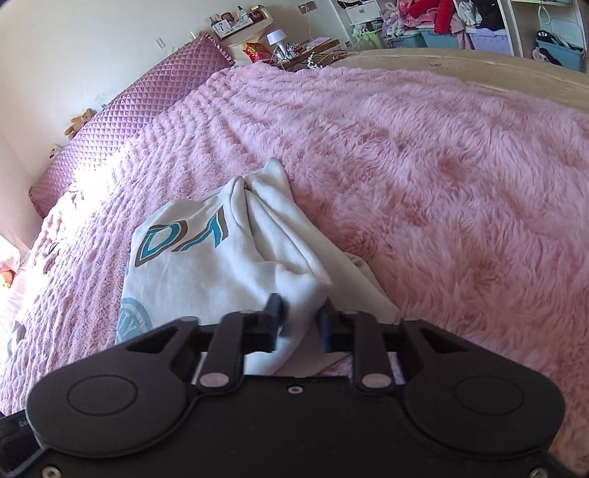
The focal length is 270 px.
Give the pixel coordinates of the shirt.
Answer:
[205,257]

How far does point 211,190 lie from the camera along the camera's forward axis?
418 millimetres

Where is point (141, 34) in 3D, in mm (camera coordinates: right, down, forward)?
(-1236, -1628, 1438)

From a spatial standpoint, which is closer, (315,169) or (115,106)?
(315,169)

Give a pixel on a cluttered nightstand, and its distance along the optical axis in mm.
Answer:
(286,48), 1266 mm

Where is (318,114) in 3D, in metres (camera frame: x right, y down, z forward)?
(0.031, -0.178, 0.362)

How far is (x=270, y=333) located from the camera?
0.090 m

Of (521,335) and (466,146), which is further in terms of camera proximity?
(466,146)

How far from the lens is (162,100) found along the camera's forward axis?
1581 millimetres

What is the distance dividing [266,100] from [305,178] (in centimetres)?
54.7

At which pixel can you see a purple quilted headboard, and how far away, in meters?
[121, 121], 1.541 meters

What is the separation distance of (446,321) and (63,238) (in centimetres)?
183.7

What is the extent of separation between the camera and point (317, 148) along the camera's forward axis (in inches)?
11.62

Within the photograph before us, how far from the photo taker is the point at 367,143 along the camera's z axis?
25.0 centimetres

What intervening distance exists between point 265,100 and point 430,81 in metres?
0.450

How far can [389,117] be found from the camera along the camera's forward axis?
26.6 cm

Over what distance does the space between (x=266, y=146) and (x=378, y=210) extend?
26.8 cm

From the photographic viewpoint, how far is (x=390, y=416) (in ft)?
0.146

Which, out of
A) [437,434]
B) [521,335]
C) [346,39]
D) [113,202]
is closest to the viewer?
[437,434]

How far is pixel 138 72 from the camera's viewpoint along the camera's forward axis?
63.11 inches
